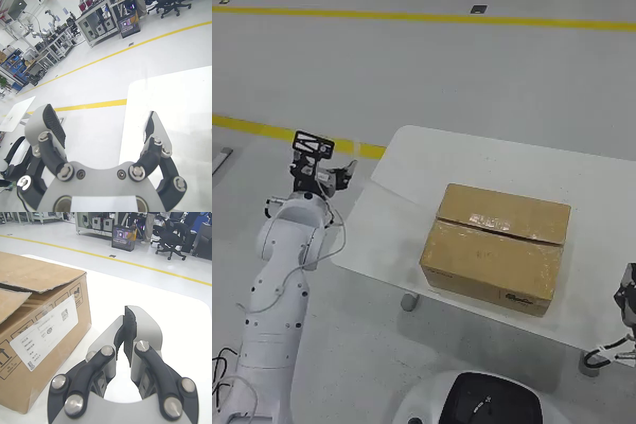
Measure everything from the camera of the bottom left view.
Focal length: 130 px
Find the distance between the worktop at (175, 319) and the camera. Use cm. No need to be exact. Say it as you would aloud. Forty-five centimetres
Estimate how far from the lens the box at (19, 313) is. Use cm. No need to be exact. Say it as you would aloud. Seventeen centimetres
